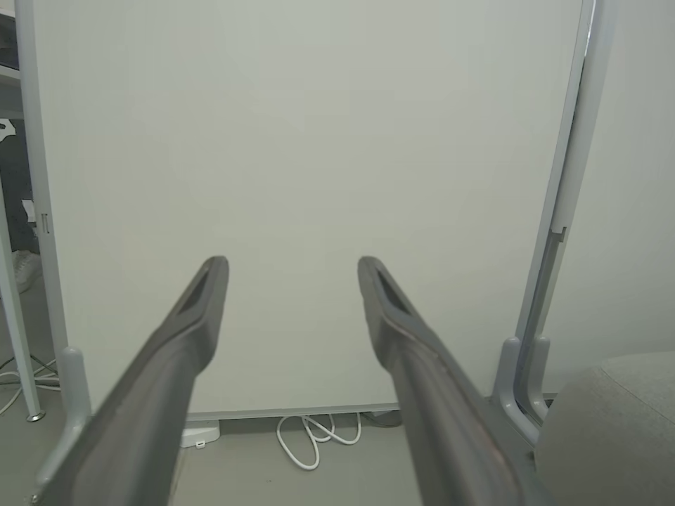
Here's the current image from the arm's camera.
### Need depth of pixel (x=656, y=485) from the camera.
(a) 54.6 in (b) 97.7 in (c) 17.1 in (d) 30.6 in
(c) 17.1 in

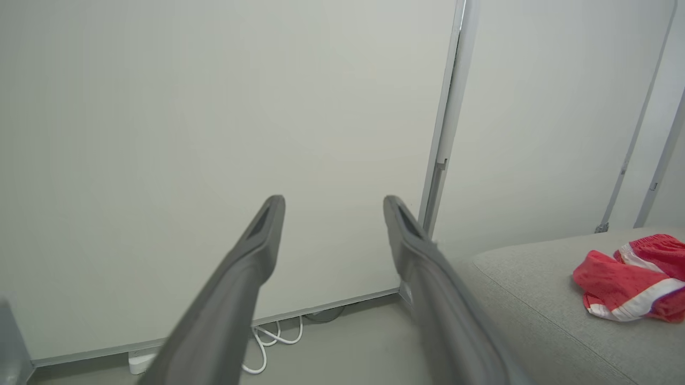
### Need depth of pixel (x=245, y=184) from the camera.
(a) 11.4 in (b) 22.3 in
(b) 22.3 in

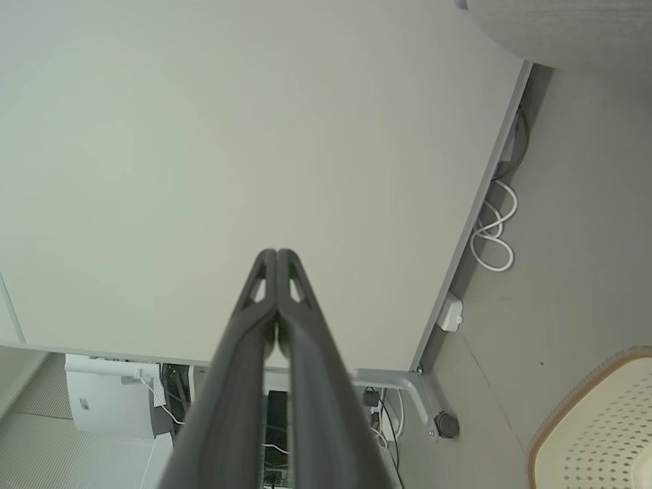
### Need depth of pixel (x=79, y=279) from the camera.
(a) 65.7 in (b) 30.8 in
(b) 30.8 in

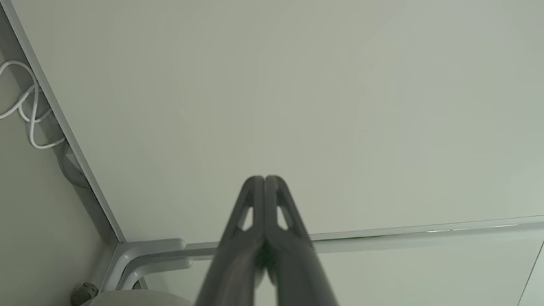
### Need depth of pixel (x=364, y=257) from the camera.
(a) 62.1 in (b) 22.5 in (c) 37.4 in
(c) 37.4 in

